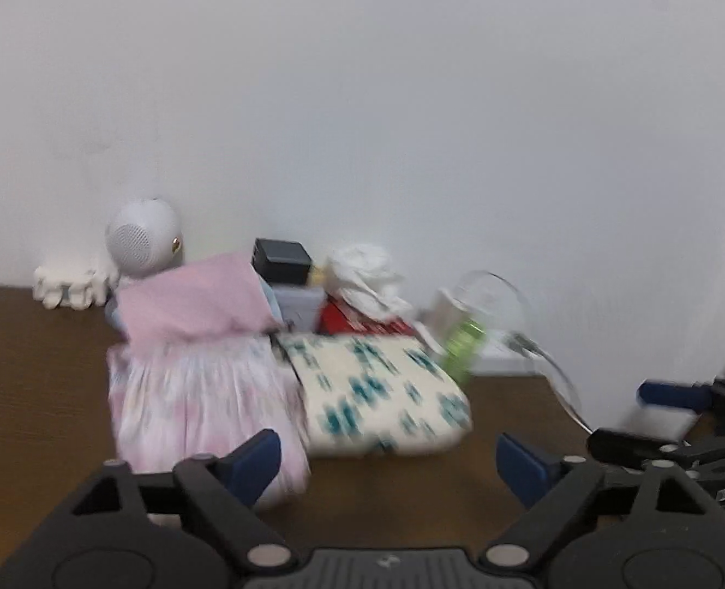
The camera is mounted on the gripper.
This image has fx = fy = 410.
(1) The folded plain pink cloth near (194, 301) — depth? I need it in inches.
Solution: 12 inches.
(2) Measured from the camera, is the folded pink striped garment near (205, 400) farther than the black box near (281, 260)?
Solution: No.
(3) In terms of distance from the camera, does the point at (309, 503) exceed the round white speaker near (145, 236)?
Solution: No.
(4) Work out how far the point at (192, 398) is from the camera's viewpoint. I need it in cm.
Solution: 22 centimetres.
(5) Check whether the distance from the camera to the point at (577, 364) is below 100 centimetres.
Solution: Yes.
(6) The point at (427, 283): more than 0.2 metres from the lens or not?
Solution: Yes.
